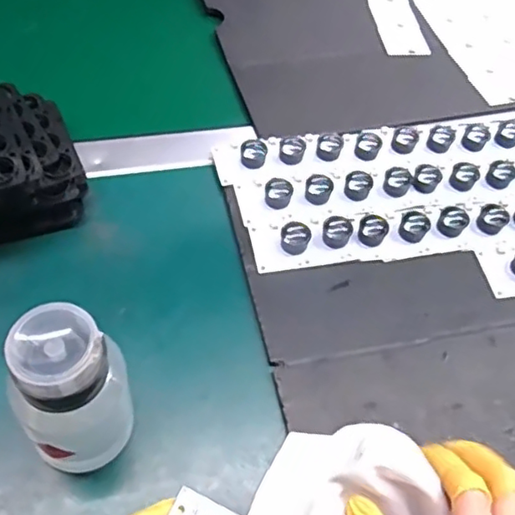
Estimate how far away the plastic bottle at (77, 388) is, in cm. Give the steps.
Edges: (68, 302), (68, 473)
Physical size ≈ 9.3 cm
Size in pixels = 473 - 302 = 171 px
Focal length ≈ 590 px
Depth = focal length · physical size / size in pixels = 590 · 9.3 / 171 = 32.1 cm
